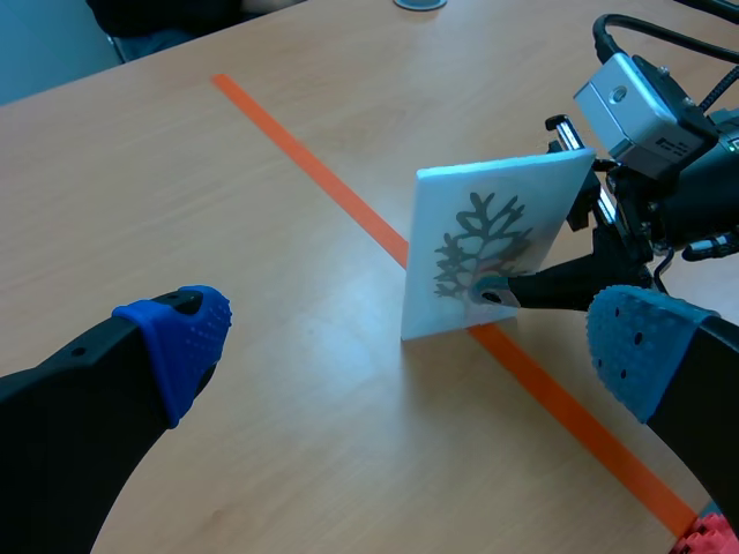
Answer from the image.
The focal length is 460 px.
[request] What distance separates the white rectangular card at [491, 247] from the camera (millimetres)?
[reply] roughly 256 mm
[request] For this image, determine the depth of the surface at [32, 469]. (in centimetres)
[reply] roughly 6.4 cm
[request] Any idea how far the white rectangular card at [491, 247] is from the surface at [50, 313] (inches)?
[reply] roughly 12.8 in
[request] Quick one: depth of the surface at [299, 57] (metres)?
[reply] roughly 0.508 m
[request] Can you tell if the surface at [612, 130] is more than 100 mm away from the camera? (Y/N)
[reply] Y
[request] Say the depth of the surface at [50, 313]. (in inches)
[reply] roughly 13.4 in
